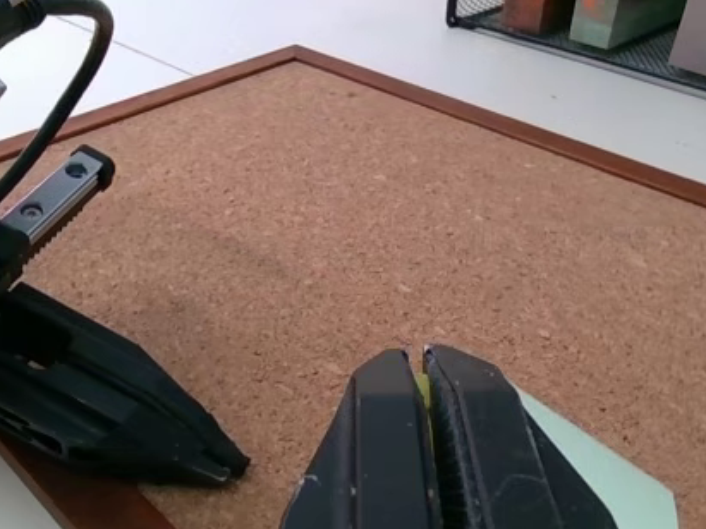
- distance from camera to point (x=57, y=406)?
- ~164 mm
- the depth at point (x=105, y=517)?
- ~167 mm
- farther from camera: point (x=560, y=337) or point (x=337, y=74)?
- point (x=337, y=74)
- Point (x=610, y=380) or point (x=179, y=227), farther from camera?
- point (x=179, y=227)
